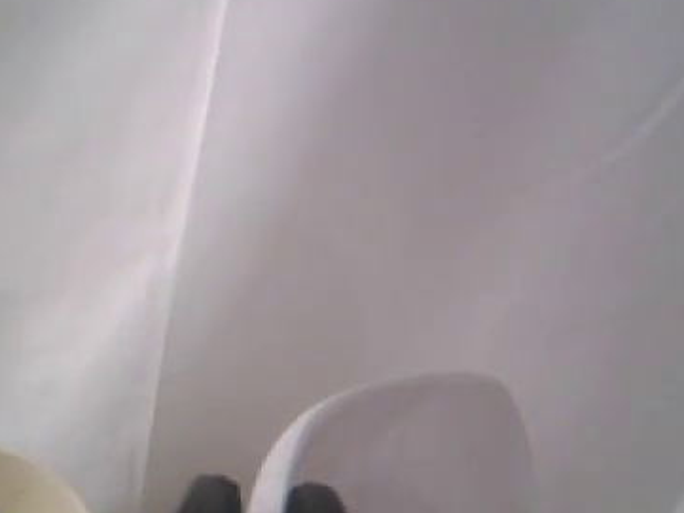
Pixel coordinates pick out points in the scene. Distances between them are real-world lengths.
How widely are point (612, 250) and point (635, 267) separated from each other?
1.1cm

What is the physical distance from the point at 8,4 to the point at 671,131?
0.913ft

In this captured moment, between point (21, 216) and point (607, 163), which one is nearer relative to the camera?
point (607, 163)

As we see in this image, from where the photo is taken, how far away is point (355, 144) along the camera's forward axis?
38.8cm

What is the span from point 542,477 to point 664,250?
11.8 cm

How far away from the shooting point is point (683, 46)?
352mm

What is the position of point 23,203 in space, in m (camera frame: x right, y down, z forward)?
(-0.152, -0.026, 0.439)

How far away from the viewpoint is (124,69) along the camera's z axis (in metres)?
0.403

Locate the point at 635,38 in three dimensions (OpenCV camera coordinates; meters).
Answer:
(0.105, -0.078, 0.354)

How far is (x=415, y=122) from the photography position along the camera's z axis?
1.245 feet

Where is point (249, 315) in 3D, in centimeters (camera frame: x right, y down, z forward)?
(-4.3, 2.7, 42.5)

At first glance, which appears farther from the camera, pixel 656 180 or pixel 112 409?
pixel 112 409

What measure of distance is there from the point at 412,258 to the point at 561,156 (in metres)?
0.073

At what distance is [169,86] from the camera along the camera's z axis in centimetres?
40.0

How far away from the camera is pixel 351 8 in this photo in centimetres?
37.0

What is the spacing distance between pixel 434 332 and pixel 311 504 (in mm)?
305

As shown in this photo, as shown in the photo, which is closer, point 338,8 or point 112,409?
point 338,8

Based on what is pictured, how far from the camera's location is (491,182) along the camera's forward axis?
1.254ft

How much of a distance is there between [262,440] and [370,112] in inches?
6.67

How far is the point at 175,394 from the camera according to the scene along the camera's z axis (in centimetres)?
44.9

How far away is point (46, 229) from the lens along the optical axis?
0.440 metres
